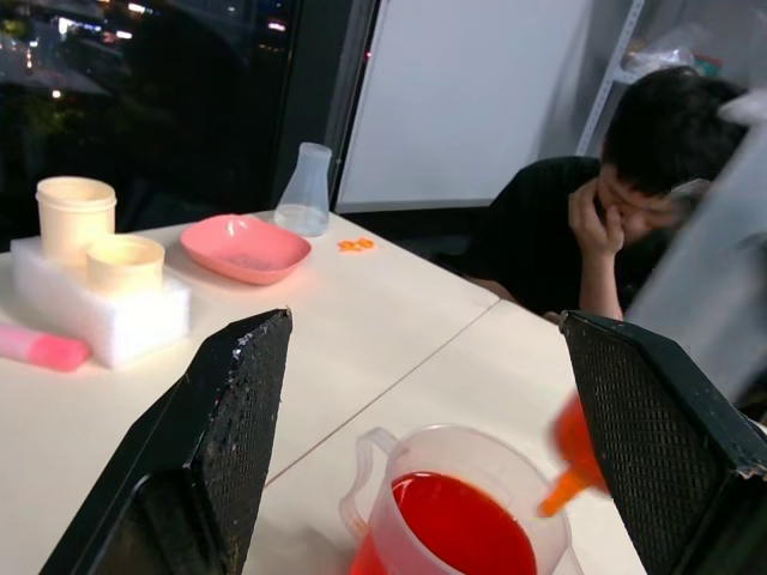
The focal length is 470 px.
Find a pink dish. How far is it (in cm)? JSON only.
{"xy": [243, 248], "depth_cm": 61.8}
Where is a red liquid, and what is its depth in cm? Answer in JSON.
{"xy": [464, 527], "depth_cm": 25.2}
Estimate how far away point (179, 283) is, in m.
0.426
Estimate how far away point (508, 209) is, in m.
0.975
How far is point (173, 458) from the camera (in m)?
0.058
